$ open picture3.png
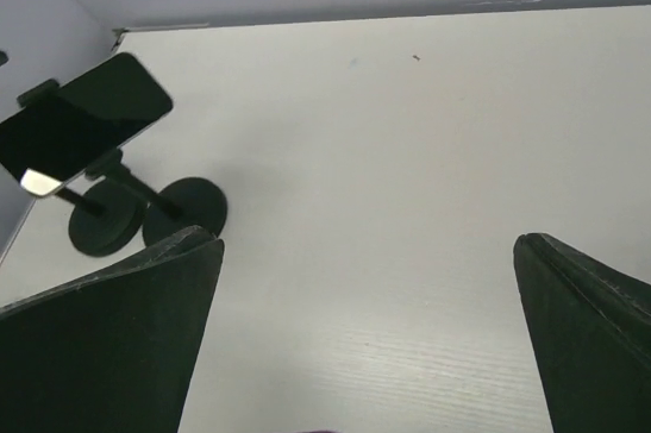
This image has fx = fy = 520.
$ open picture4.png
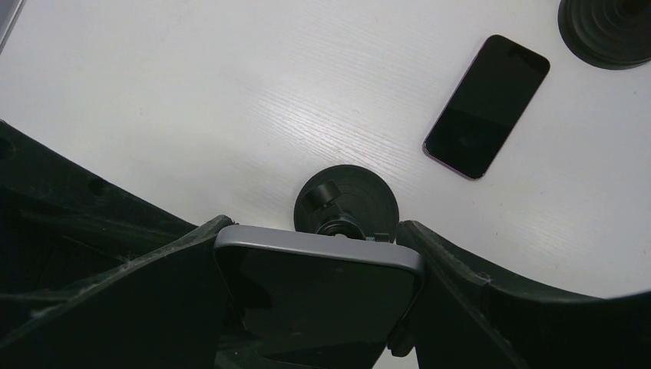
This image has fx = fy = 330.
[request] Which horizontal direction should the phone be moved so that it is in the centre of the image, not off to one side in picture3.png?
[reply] Right
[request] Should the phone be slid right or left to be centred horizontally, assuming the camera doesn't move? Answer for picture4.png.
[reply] Left
